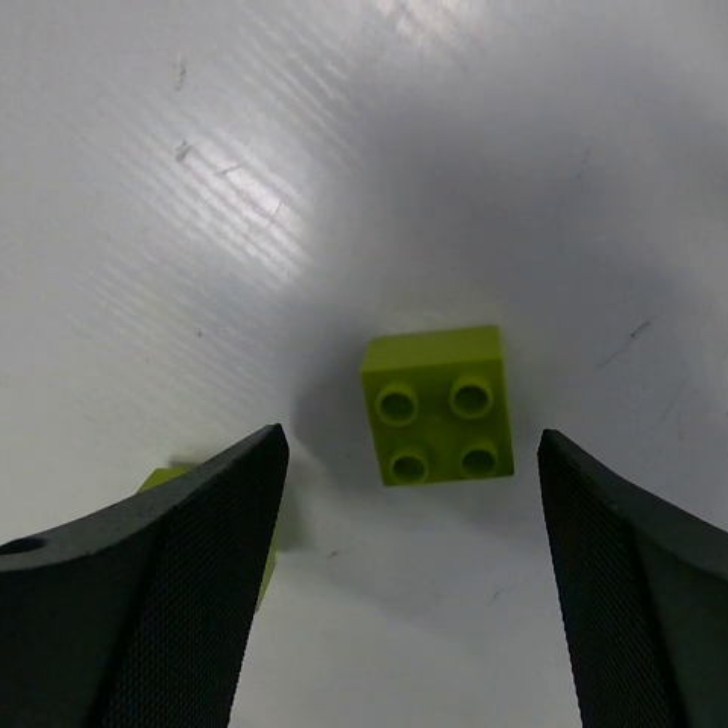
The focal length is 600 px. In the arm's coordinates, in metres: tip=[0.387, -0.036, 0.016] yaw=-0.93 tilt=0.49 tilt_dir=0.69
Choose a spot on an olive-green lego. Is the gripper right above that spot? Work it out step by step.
Olive-green lego: at (433, 385)
Going straight down, the gripper lands at: (409, 438)
Error right in the picture ≈ 0.007 m
Error up in the picture ≈ 0.022 m
Picture right, in the arm's axes = (cos(yaw), sin(yaw)) = (cos(-0.93), sin(-0.93)) = (0.598, -0.802)
Picture up, in the arm's axes = (-sin(yaw), cos(yaw)) = (0.802, 0.598)
Move = error right × picture right + error up × picture up = 0.007 × (0.598, -0.802) + 0.022 × (0.802, 0.598) = (0.022, 0.008) m
Goal = tip + move = (0.387, -0.036) + (0.022, 0.008) = (0.409, -0.028) m
Distance to move = √(0.022² + 0.008²) = 0.023 m
Lined up (within 0.02 m)? 0.023 ≥ 0.02, so no
